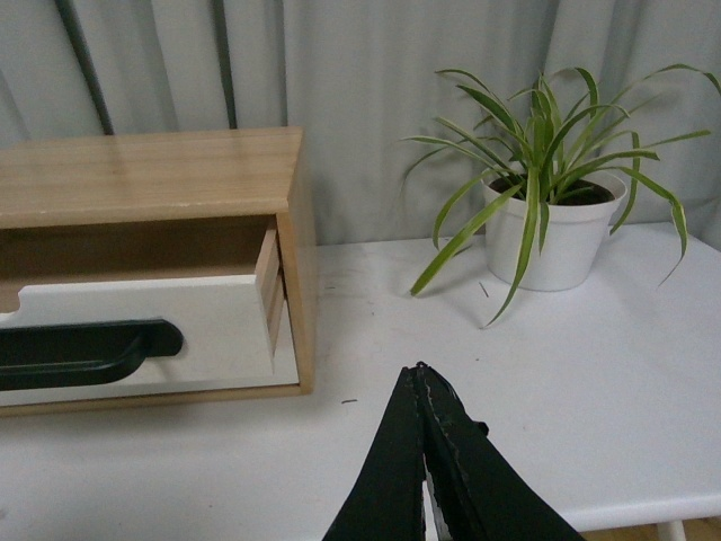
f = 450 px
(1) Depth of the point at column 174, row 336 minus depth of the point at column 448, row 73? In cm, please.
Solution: -32.6 cm
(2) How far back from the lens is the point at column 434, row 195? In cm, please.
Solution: 70.6 cm
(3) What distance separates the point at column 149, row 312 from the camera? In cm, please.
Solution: 27.5 cm
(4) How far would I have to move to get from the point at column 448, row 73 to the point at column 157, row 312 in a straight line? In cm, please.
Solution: 50.9 cm
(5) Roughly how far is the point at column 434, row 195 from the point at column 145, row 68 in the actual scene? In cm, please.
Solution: 43.5 cm
